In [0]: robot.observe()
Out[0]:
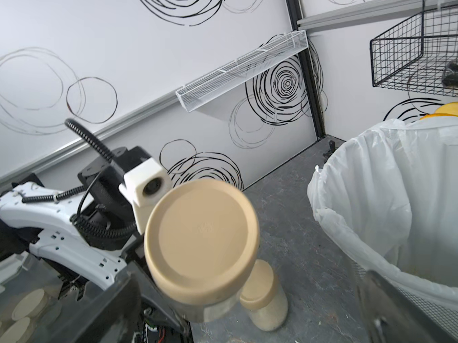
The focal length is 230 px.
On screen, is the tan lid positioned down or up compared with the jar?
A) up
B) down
A
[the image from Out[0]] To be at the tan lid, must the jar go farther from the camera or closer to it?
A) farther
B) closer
B
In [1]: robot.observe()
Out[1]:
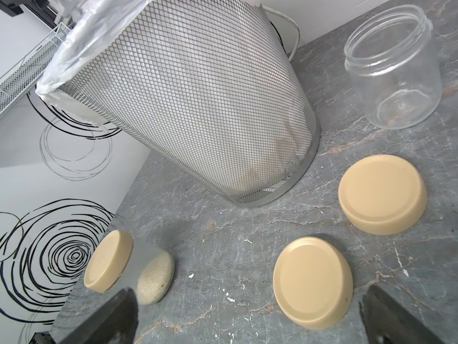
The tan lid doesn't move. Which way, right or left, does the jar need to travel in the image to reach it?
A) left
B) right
A
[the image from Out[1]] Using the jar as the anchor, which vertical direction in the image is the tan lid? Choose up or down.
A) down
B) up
A
